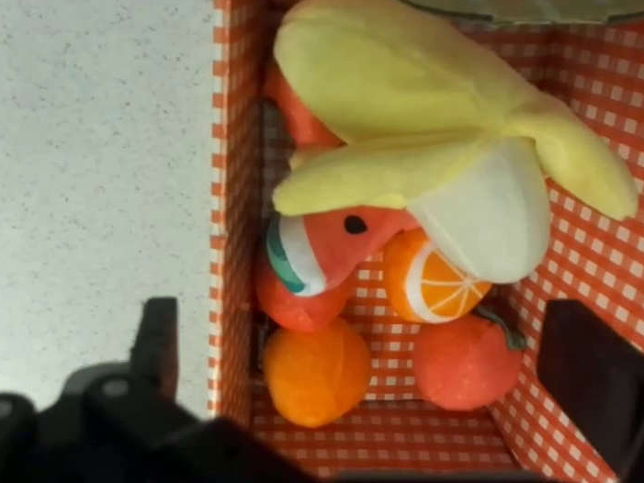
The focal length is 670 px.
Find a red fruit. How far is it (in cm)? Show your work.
Pixel: (466, 353)
Edge pixels: (415, 375), (520, 350)
Apparent span = sqrt((520 - 415)^2 + (375 - 350)^2) = 108 px
Physical span ≈ 5.1 cm
Depth = focal length * physical span / apparent span = 670 * 5.1 / 108 = 31.6 cm
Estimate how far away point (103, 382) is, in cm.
11.6
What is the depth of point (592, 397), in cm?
13.7
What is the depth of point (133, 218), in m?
0.35
